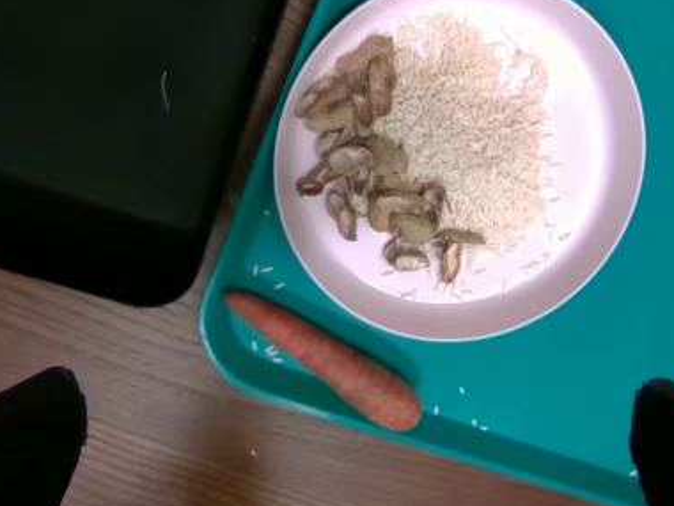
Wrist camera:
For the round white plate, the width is 18.8 cm.
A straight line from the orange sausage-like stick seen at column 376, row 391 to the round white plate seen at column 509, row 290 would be 9.2 cm long.
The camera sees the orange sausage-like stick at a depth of 30.9 cm.
